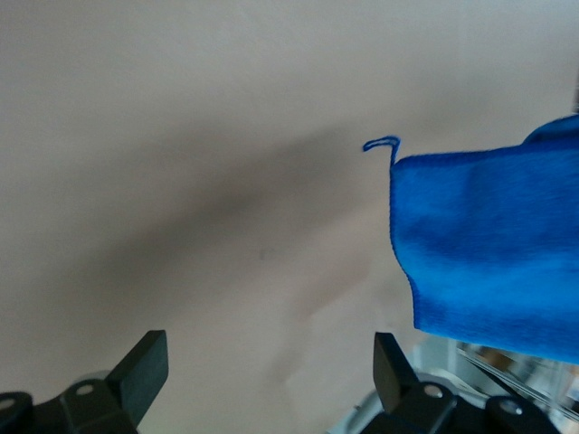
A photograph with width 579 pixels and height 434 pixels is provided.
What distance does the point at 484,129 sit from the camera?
2.966 ft

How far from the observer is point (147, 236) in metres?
0.454

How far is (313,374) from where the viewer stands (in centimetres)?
72.8

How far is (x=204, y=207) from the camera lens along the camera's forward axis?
49.2 cm

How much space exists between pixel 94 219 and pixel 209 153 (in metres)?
0.164

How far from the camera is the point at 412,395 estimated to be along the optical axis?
0.342ft

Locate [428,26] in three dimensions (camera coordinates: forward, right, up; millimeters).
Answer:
(678, 265, 379)

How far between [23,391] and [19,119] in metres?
0.312

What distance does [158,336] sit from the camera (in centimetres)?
15.0

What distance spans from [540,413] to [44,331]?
48.4 centimetres

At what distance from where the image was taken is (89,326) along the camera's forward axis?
17.23 inches

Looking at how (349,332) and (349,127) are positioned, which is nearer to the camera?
(349,127)

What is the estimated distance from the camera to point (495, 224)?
9.82 inches

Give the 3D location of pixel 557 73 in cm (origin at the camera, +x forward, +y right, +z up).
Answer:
(108.9, 83.0, 46.1)

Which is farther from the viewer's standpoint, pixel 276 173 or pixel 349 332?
pixel 349 332

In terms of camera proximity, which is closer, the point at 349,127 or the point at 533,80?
the point at 349,127

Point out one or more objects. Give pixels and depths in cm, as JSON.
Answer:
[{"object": "towel", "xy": [488, 244], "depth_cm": 24.8}]

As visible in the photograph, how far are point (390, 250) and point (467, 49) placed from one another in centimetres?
47.8
